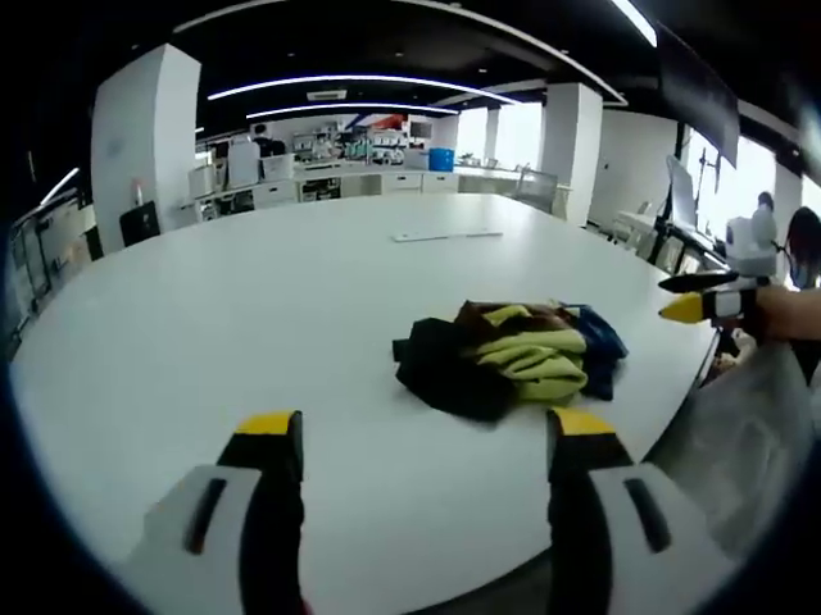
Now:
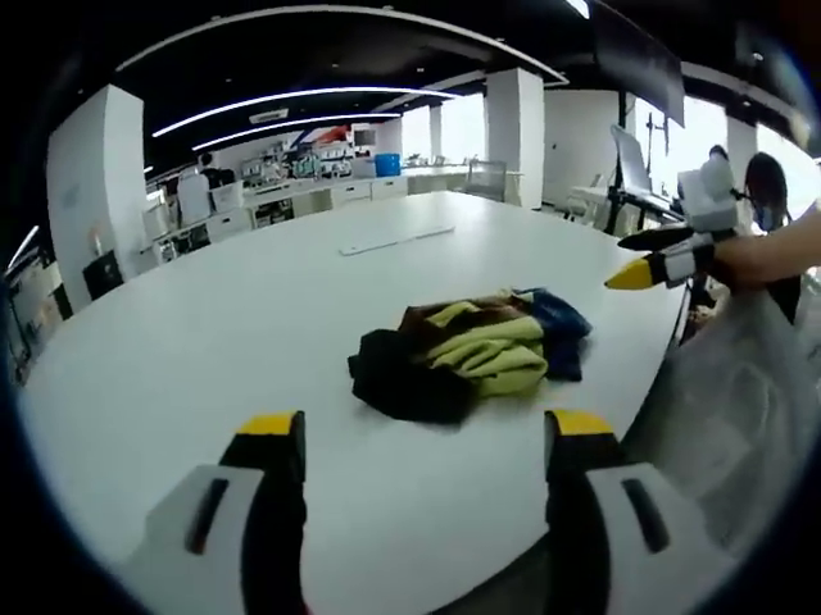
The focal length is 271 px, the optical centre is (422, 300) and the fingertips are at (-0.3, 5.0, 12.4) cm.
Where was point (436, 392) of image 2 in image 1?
[479, 389]
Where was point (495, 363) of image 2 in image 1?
[540, 369]
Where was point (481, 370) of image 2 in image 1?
[525, 374]
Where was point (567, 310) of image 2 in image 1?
[608, 331]
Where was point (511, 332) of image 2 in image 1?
[557, 342]
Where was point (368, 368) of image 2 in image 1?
[416, 354]
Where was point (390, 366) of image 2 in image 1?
[439, 356]
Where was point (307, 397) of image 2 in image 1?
[342, 379]
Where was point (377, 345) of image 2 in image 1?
[429, 333]
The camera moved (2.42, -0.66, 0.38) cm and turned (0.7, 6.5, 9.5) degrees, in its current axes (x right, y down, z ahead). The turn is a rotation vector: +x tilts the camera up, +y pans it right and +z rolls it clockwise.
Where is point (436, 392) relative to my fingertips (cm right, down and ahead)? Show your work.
Same point in image 1: (479, 389)
Lens distortion: too large to triangulate
Depth by eye ≈ 23.4 cm
Right of the camera ≈ 1.3 cm
Down from the camera ≈ 8.3 cm
Offset = (right, down, depth) − fingertips = (1.3, 8.3, 23.4) − (-0.3, 5.0, 12.4) = (1.6, 3.3, 11.0) cm
Between the fingers? no
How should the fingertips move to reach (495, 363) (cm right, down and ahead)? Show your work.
Same point in image 1: (540, 369)
Lens distortion: too large to triangulate
Depth by eye ≈ 22.7 cm
Right of the camera ≈ 6.5 cm
Down from the camera ≈ 5.5 cm
Offset = (right, down, depth) − fingertips = (6.5, 5.5, 22.7) − (-0.3, 5.0, 12.4) = (6.8, 0.5, 10.3) cm
Between the fingers? no
